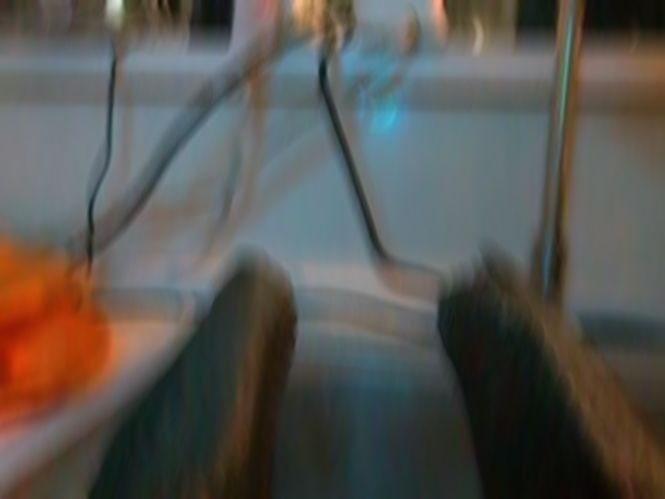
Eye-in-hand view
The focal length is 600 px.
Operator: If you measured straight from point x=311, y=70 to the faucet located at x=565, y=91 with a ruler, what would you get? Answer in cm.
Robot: 19.3
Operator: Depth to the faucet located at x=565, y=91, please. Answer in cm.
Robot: 41.6
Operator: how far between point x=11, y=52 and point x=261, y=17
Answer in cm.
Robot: 22.4
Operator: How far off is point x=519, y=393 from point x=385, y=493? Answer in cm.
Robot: 38.8
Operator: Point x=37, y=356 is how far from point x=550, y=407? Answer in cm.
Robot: 39.1
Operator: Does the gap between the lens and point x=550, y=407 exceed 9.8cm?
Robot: no
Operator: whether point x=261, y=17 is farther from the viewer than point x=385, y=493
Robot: yes
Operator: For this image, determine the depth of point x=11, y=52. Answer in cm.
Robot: 51.6
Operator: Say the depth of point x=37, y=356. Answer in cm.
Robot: 38.6
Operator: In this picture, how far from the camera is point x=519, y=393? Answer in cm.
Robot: 7.3
